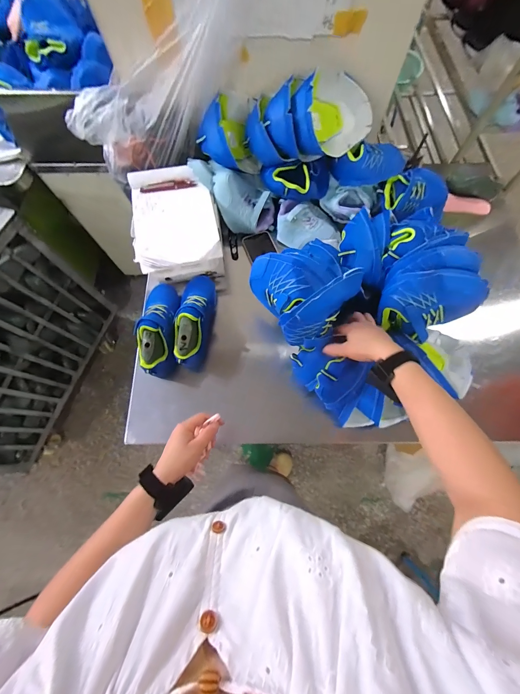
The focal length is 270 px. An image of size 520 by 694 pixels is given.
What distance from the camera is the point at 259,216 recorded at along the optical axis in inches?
28.80

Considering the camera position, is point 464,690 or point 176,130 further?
point 176,130

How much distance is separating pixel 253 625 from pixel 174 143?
2.824 ft

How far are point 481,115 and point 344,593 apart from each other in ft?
3.897

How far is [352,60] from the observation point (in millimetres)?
650

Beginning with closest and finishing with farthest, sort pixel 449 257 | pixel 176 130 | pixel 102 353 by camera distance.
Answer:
pixel 449 257 < pixel 176 130 < pixel 102 353

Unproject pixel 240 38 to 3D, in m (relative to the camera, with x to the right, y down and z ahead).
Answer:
(-0.040, -0.637, 0.568)

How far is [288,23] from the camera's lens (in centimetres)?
54.9

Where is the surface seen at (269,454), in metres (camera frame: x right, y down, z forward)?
(0.045, 0.509, 1.295)

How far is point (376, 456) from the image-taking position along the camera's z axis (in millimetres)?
1279

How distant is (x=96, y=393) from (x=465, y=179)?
69.37 inches

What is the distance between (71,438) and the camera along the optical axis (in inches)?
55.78

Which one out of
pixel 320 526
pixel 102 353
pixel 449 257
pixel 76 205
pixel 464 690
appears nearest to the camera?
pixel 464 690

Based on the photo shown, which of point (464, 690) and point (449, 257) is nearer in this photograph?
point (464, 690)

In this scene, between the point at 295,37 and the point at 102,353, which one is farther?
the point at 102,353

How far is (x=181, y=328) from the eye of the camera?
0.589 m

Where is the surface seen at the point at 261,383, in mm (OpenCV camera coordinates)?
(5, 112, 838)

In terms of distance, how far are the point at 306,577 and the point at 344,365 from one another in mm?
348

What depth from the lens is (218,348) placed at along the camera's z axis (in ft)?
2.711

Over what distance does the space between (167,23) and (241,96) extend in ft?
0.603

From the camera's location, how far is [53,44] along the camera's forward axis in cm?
73.6

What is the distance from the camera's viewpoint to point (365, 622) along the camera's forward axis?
0.586ft

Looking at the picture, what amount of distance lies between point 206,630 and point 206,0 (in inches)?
35.56
